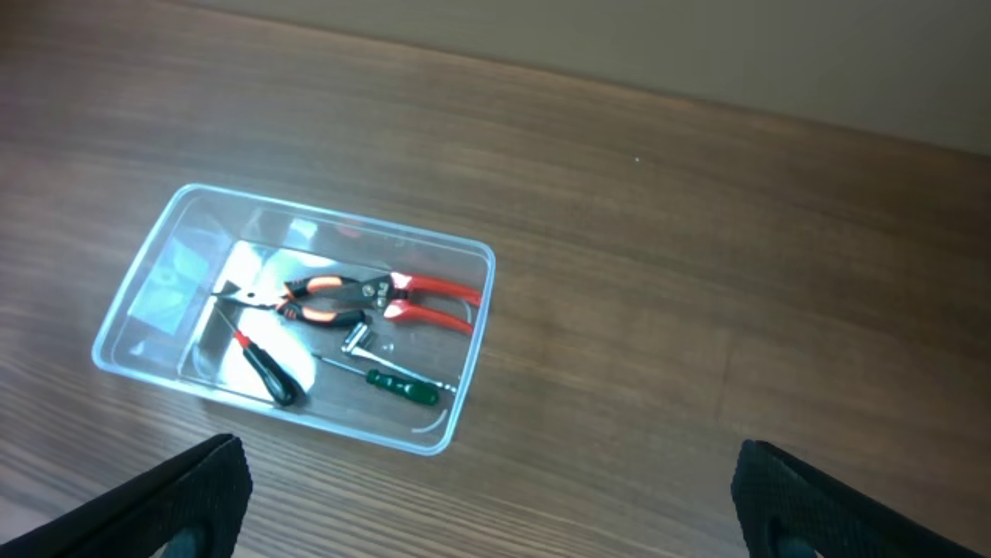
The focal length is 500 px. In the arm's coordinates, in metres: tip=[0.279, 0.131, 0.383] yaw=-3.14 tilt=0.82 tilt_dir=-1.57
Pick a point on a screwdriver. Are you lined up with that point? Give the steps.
Screwdriver: pixel (414, 389)
Spot straight below the gripper: (489, 481)
Offset right in the picture: about -0.073 m
Offset up in the picture: about 0.081 m
Picture right, in the arm's axes = (cos(yaw), sin(yaw)) = (cos(-3.14), sin(-3.14)) = (-1.000, -0.002)
Picture up, in the arm's axes = (-sin(yaw), cos(yaw)) = (0.002, -1.000)
Move = offset right * picture right + offset up * picture up = -0.073 * (-1.000, -0.002) + 0.081 * (0.002, -1.000) = (0.073, -0.081) m
Goal = tip + move = (0.279, 0.131) + (0.073, -0.081) = (0.352, 0.050) m
Distance to move = sqrt(0.073^2 + (-0.081)^2) = 0.109 m
Lined up (within 0.02 m)? 0.109 >= 0.02, so no
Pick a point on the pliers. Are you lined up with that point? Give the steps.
Pliers: pixel (383, 292)
Spot straight below the gripper: (489, 481)
Offset right in the picture: about -0.110 m
Offset up in the picture: about 0.178 m
Picture right, in the arm's axes = (cos(yaw), sin(yaw)) = (cos(-3.14), sin(-3.14)) = (-1.000, -0.002)
Picture up, in the arm's axes = (-sin(yaw), cos(yaw)) = (0.002, -1.000)
Move = offset right * picture right + offset up * picture up = -0.110 * (-1.000, -0.002) + 0.178 * (0.002, -1.000) = (0.110, -0.178) m
Goal = tip + move = (0.279, 0.131) + (0.110, -0.178) = (0.389, -0.047) m
Distance to move = sqrt(0.110^2 + (-0.178)^2) = 0.209 m
Lined up (within 0.02 m)? 0.209 >= 0.02, so no
